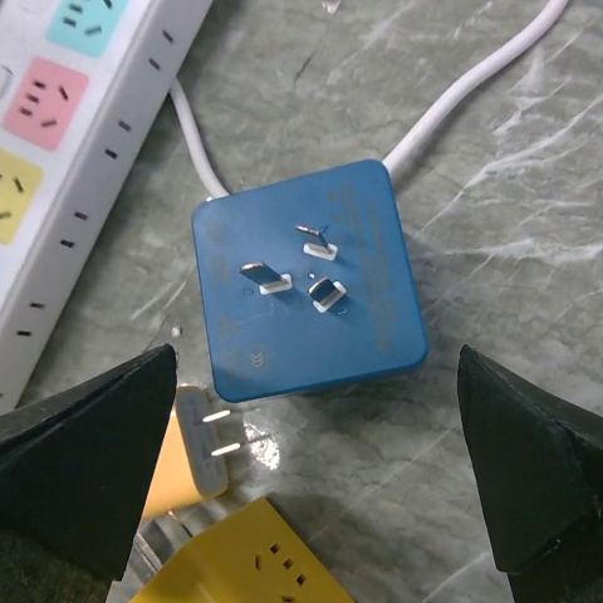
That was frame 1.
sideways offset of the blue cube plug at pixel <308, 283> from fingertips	left 1 mm
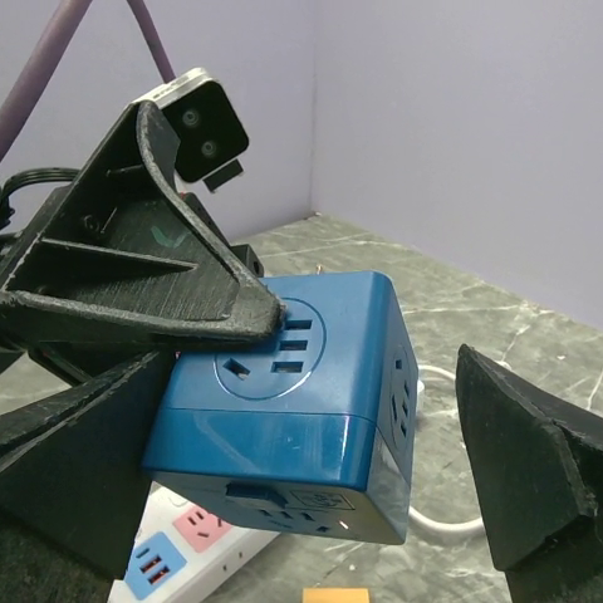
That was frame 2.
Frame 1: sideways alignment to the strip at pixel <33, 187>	left 115 mm
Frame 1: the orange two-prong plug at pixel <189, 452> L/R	left
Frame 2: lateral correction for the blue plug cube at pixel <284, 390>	left 6 mm
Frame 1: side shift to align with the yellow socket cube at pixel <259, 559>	left 16 mm
